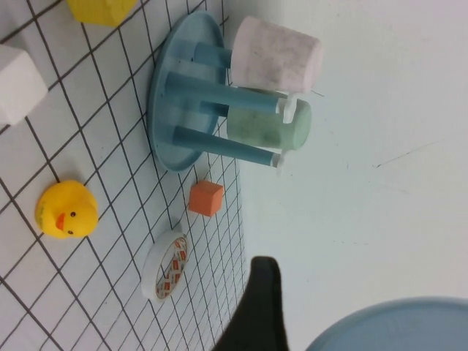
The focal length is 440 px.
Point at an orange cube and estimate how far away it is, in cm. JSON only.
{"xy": [206, 197], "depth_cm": 62.0}
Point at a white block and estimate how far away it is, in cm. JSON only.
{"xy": [18, 85], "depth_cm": 26.6}
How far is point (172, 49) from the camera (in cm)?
47.3
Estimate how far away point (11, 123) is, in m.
0.27
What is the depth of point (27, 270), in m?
0.35
